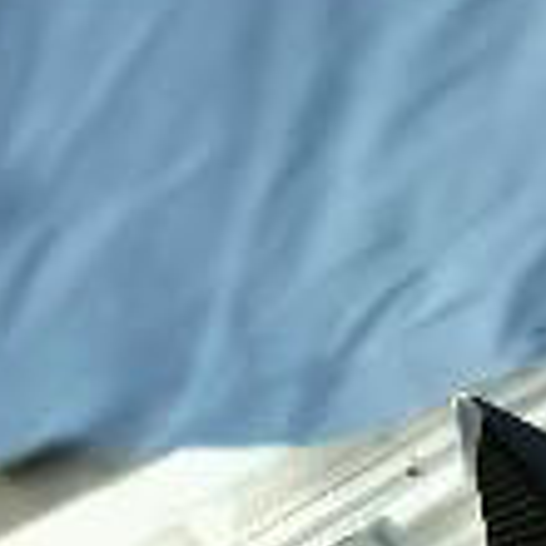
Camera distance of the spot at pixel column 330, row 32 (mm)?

Close to 297 mm.

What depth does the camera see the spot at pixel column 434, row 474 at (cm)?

Its depth is about 51.4 cm.

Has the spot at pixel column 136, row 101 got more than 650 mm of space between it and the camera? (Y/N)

N

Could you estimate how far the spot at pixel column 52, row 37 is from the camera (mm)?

That's 238 mm.

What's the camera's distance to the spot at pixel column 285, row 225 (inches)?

That's 13.3 in.

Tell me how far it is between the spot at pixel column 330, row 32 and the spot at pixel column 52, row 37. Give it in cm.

About 8.3 cm, straight-line.

